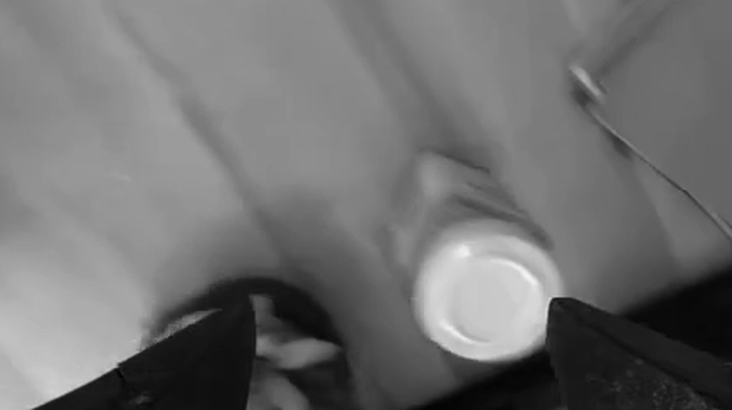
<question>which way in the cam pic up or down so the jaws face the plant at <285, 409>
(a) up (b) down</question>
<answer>(b) down</answer>
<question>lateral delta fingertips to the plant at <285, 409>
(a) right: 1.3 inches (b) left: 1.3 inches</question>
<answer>(b) left: 1.3 inches</answer>
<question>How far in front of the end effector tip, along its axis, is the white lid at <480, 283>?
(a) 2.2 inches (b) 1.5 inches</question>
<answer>(a) 2.2 inches</answer>
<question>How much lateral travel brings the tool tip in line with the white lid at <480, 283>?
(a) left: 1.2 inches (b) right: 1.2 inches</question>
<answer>(b) right: 1.2 inches</answer>
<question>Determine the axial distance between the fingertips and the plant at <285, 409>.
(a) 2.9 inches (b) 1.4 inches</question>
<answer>(a) 2.9 inches</answer>
